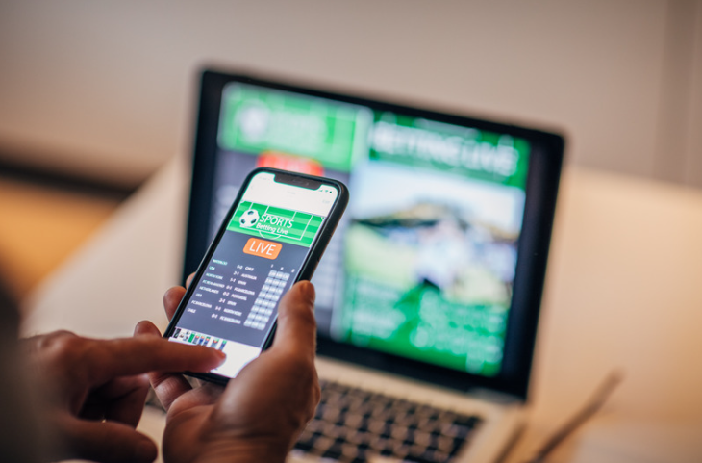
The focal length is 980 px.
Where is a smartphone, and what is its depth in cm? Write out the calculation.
Location: (256, 264)
Opposite edges: (188, 373), (312, 177)
Size in the image = √((312 - 188)² + (373 - 177)²) = 232 px
True size ≈ 13.5 cm
Depth = focal length · true size / size in the image = 980 · 13.5 / 232 = 57.0 cm
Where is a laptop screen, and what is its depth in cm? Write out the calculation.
Location: (392, 219)
Opposite edges: (202, 92), (534, 315)
Size in the image = √((534 - 202)² + (315 - 92)²) = 400 px
True size ≈ 31.3 cm
Depth = focal length · true size / size in the image = 980 · 31.3 / 400 = 76.7 cm
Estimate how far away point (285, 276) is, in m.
0.563
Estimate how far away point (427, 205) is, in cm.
76.4
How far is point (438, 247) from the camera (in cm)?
76.2
